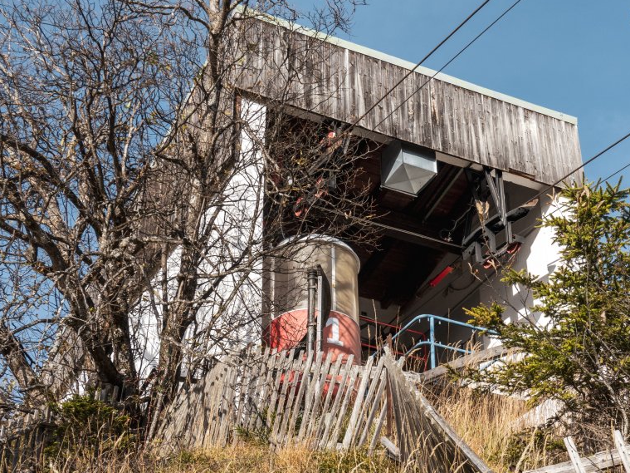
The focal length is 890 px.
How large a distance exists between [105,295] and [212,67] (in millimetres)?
3068

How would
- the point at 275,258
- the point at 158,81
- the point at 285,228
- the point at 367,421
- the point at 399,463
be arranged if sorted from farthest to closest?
the point at 285,228, the point at 275,258, the point at 158,81, the point at 367,421, the point at 399,463

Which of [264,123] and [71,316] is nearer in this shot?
[71,316]

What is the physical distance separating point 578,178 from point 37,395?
12.2 meters

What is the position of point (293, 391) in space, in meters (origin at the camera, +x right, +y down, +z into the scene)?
(-0.24, 1.72, 9.93)

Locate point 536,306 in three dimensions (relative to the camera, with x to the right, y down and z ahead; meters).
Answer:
(1.97, 0.62, 7.82)

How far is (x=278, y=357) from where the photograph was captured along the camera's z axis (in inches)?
421

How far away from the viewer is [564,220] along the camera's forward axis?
764 cm

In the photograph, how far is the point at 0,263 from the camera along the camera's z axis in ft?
29.7

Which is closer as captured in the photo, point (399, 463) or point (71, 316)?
point (399, 463)

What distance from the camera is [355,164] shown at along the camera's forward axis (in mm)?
19075

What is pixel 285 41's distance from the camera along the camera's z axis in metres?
11.8

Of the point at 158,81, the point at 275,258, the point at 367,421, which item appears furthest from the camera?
the point at 275,258

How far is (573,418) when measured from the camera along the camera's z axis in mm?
7193

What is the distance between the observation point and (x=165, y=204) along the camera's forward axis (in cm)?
1157

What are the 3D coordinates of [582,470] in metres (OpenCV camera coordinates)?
(1.45, 1.27, 4.76)

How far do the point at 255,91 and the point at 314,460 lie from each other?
20.3 feet

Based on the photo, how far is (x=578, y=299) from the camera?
7479 millimetres

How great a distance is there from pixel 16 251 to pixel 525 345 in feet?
18.5

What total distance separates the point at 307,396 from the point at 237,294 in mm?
2929

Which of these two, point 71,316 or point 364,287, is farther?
point 364,287

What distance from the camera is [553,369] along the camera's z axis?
7242 mm

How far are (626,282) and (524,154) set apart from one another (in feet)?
37.4
